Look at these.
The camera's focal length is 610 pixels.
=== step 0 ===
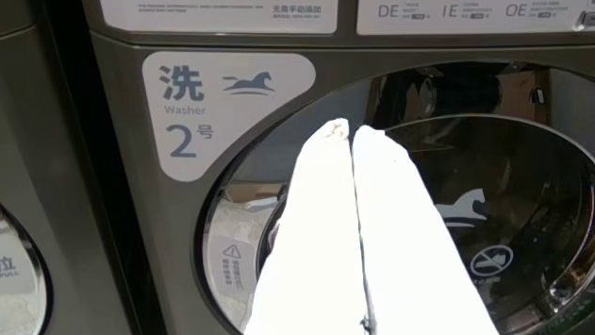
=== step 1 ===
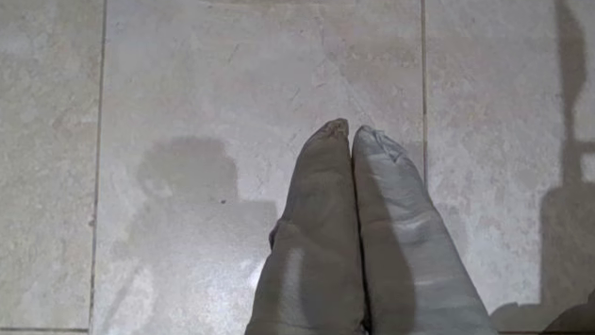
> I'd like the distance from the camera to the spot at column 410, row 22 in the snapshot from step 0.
505 mm
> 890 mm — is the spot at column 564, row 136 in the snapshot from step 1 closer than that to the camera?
Yep
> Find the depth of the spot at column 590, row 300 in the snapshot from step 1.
622 mm
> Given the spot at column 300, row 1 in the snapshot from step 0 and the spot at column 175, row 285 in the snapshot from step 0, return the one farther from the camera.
The spot at column 175, row 285 in the snapshot from step 0
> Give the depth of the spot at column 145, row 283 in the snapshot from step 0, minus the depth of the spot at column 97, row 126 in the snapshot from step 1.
244 mm
